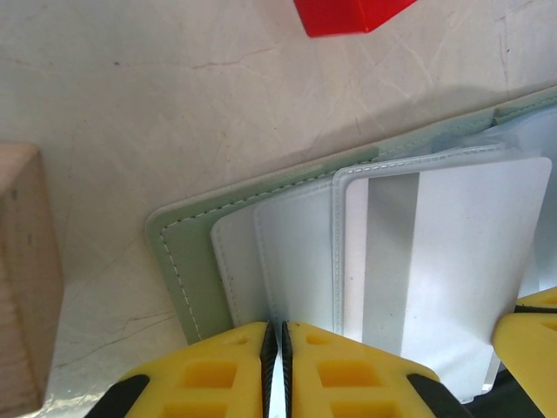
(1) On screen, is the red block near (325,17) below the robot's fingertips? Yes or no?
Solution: No.
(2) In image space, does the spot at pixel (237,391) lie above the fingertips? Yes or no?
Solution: No.
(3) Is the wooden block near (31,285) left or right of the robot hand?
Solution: Easy: left.
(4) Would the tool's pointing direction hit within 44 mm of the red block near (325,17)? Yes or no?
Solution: No.
